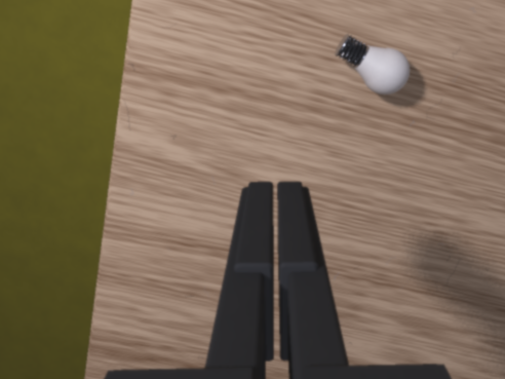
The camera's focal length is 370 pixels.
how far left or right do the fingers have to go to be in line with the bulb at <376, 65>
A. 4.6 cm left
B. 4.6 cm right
B
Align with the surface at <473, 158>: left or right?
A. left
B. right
B
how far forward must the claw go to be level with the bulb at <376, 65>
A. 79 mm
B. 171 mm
A
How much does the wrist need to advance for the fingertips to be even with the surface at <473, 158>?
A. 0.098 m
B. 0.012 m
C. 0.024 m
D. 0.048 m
A
